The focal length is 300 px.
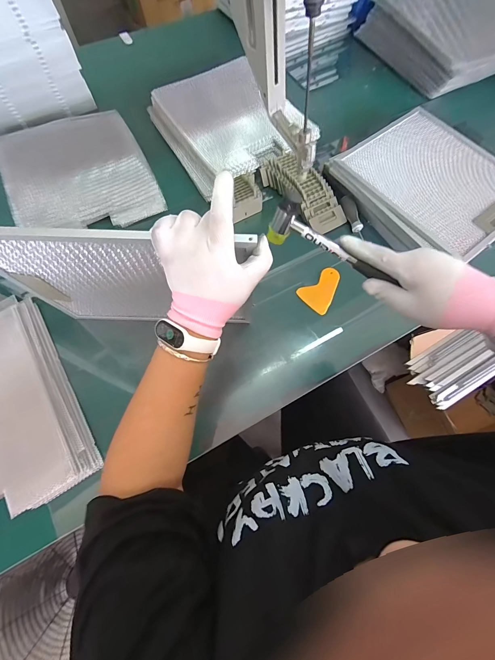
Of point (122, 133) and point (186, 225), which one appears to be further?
point (122, 133)

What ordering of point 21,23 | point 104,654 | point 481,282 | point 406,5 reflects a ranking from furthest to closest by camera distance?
point 406,5 → point 21,23 → point 481,282 → point 104,654

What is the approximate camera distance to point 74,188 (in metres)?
0.62

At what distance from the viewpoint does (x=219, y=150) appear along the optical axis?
0.67 m

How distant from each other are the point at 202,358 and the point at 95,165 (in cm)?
58.5

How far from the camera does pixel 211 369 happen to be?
569mm

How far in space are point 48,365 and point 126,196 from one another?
0.37 m

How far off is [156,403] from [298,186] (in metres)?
0.56

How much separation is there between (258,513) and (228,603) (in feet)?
0.23

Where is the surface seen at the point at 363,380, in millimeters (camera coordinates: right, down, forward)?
(486, 213, 1244)

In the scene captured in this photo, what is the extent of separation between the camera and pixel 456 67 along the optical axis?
0.73 metres

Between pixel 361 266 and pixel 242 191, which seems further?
pixel 242 191

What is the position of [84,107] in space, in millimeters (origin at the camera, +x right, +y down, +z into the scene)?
(-414, -566, 753)

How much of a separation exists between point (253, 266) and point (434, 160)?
2.087 feet

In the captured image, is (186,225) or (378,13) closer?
(186,225)

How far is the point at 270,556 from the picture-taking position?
0.786 ft

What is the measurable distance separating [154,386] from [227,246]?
0.17m

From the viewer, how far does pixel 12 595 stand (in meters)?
0.68

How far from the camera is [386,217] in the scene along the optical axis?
603 mm

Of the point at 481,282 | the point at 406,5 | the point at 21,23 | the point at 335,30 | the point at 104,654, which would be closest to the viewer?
the point at 104,654

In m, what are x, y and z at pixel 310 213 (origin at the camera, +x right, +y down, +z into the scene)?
(0.137, -0.253, 0.643)

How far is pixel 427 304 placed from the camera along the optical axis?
0.31 meters

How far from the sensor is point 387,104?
0.87 m
